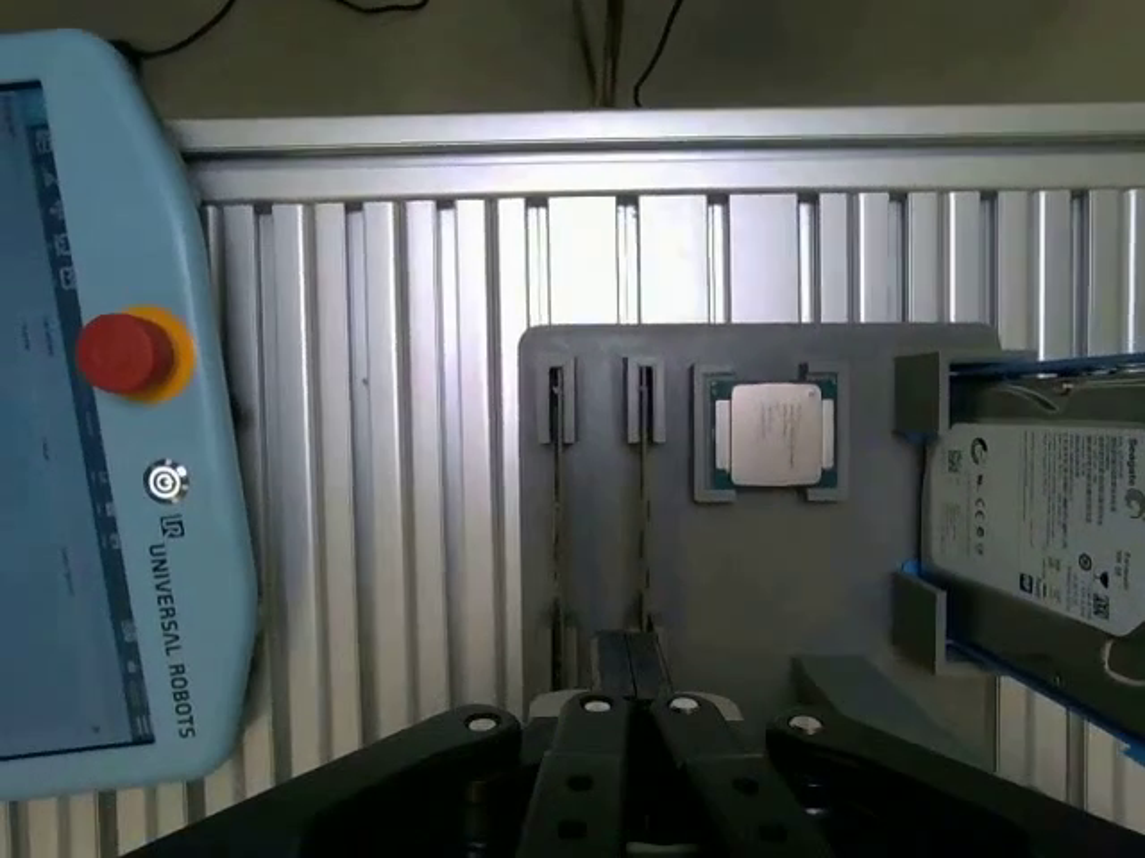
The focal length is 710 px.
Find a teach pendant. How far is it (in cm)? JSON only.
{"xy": [108, 535], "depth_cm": 27.7}
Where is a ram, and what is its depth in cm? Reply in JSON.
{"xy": [643, 519], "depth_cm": 30.3}
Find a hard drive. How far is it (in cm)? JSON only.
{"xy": [1038, 519], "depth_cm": 22.7}
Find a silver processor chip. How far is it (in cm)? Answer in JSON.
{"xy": [775, 433], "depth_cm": 28.9}
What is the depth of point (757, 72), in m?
1.120
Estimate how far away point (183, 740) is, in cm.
28.0
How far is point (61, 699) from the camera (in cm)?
28.4
